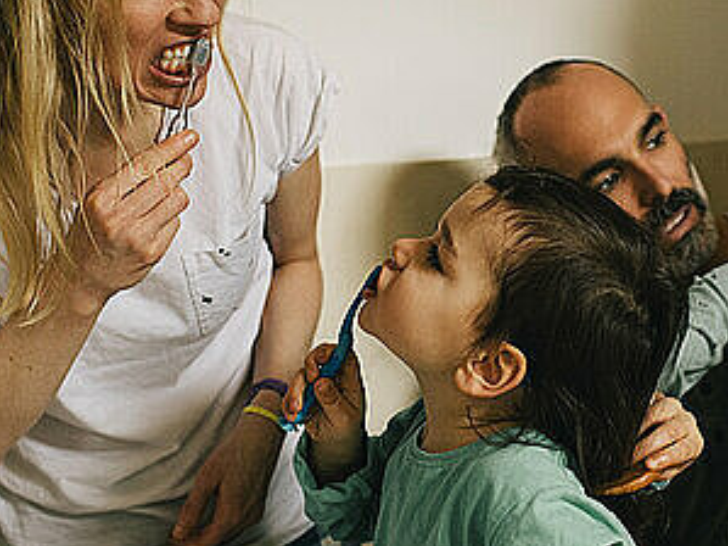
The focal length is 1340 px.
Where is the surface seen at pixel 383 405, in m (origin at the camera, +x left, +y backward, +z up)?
(-0.02, -1.11, -0.11)

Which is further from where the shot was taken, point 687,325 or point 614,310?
point 687,325

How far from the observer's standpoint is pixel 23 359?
2.97ft

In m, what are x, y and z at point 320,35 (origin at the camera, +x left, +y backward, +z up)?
(0.04, -1.08, 0.19)

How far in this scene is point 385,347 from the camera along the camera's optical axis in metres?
1.02

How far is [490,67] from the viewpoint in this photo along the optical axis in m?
1.18

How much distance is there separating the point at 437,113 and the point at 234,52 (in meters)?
0.24

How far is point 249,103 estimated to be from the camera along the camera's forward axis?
1.02 metres

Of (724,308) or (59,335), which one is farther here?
(724,308)

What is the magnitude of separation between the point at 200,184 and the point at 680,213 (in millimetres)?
498

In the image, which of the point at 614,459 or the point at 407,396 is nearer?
the point at 614,459

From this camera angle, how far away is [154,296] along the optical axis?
99cm

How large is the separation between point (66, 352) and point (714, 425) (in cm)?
63

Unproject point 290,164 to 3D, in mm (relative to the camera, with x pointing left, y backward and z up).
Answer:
(58, -1075, 86)

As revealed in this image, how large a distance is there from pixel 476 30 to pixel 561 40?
10cm

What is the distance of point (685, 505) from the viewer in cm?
125

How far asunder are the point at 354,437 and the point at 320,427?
0.03 meters

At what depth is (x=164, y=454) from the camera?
103 centimetres

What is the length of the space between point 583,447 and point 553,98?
426 millimetres

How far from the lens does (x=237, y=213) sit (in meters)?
1.04

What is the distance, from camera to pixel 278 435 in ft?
3.49
